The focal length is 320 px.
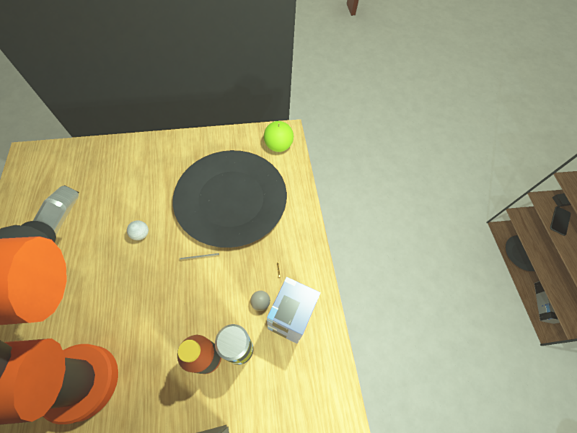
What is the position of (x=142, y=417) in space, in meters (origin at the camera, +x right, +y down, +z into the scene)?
(-0.253, 0.348, 0.555)

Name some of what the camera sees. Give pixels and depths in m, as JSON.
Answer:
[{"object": "box", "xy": [292, 309], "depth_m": 0.524}, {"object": "can", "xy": [234, 344], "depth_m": 0.491}, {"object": "plate", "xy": [229, 198], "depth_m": 0.759}, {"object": "bottle", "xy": [198, 355], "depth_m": 0.479}]

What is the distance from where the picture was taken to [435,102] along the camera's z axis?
2287mm

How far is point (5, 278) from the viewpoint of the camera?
1.014 ft

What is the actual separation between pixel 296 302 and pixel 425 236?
57.83 inches

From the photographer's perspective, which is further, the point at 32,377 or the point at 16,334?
the point at 16,334

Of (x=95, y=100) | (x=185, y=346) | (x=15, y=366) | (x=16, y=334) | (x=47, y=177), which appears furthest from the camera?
(x=95, y=100)

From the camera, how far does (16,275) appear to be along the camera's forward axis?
0.32 meters

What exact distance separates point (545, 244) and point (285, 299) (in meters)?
1.69

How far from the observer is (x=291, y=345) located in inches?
24.36

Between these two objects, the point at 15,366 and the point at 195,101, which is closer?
the point at 15,366

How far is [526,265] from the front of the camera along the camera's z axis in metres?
1.72

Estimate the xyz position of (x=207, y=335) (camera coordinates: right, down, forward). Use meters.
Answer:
(-0.157, 0.230, 0.621)

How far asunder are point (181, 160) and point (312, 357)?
0.56m

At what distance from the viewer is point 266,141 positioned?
0.80 meters

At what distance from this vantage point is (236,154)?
0.81 metres

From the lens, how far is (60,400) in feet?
1.57

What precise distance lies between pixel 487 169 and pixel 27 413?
2.33 metres
